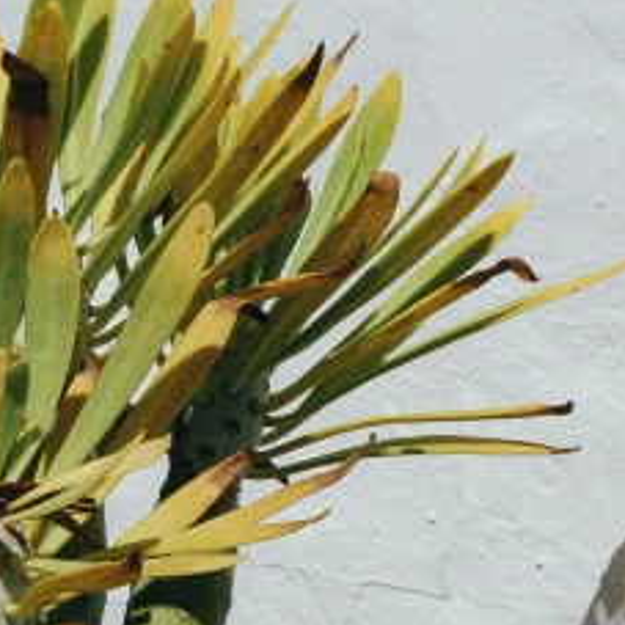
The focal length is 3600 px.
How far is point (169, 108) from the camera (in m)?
1.427
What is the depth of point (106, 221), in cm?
144.7
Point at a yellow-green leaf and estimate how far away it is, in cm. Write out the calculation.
Position in the image: (144, 334)
Opposite edges: (67, 466), (210, 210)
Apparent size = sqrt((210 - 67)**2 + (466 - 210)**2) = 293 px
True size ~ 10.5 cm
Distance = focal length * true size / apparent size = 3600 * 10.5 / 293 = 129.0 cm
